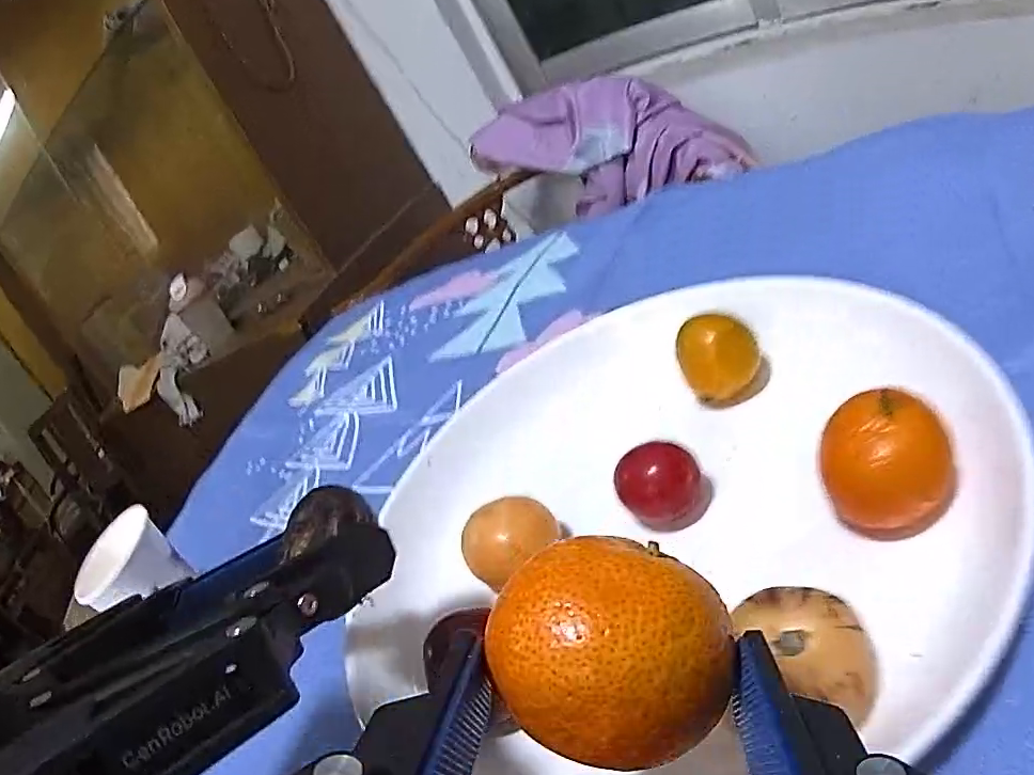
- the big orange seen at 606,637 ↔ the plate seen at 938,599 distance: 0.13 meters
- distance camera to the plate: 0.18 meters
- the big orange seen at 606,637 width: 0.04 meters
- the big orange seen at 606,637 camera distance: 0.10 meters
